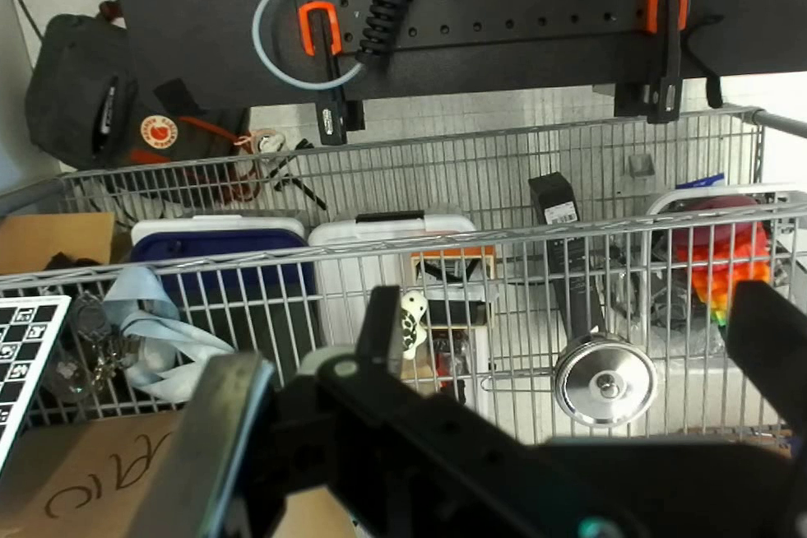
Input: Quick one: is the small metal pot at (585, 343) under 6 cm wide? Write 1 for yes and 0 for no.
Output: 0
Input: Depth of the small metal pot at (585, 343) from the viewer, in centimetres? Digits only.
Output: 61
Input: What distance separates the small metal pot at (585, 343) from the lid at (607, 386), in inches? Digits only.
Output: 2
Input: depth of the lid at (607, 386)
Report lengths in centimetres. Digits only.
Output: 61
